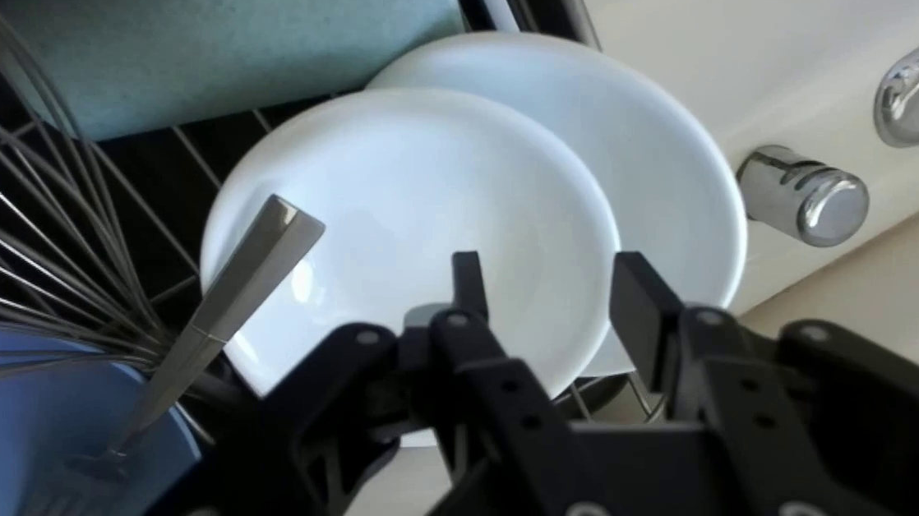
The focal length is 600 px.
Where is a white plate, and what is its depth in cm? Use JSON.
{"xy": [649, 151], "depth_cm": 16.1}
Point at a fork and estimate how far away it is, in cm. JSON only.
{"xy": [79, 490], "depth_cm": 21.4}
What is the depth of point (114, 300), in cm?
26.0
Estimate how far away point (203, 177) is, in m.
0.261
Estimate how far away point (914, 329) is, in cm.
35.1
